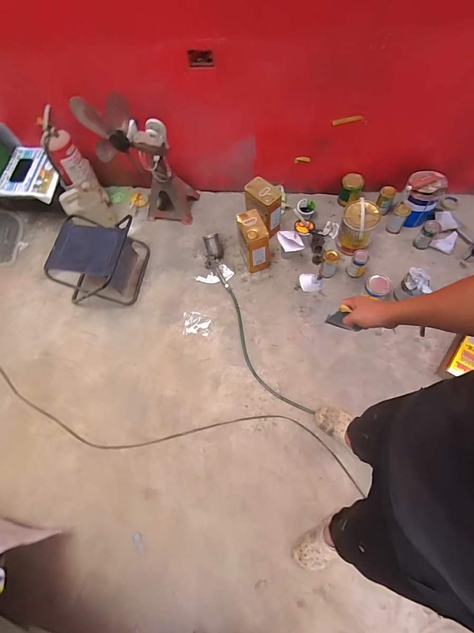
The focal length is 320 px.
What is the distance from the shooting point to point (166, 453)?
1.244 metres

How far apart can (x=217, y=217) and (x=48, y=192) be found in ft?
2.683

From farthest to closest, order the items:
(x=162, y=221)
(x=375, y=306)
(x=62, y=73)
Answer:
(x=162, y=221), (x=62, y=73), (x=375, y=306)

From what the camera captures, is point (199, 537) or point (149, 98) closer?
point (199, 537)

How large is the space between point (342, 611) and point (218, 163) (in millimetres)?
1941

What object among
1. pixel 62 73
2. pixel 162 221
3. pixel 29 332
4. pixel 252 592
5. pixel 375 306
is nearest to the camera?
pixel 375 306

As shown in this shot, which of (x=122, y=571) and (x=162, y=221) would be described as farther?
(x=162, y=221)

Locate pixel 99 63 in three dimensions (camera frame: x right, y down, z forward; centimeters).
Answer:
(-54.6, -100.3, 125.4)

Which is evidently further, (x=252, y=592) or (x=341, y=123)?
(x=341, y=123)

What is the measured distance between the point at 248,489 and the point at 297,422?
0.309 metres

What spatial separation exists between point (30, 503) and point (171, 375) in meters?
0.693

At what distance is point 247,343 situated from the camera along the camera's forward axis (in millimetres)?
1419

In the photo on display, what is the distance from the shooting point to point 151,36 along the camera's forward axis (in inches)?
43.89

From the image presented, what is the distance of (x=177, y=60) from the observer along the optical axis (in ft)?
3.996

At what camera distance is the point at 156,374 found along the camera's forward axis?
1.392m

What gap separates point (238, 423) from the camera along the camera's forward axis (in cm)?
128.1

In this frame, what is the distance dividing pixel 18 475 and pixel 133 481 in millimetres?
455

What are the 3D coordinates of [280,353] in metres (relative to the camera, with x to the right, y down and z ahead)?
(0.191, 0.163, 1.404)

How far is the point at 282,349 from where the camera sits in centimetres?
141.1

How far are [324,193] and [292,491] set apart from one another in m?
1.508

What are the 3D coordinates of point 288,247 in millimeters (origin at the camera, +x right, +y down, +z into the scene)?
(234, -313, 1423)

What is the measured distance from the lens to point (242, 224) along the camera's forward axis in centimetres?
139.2

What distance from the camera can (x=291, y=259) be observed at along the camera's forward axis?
1.576 m
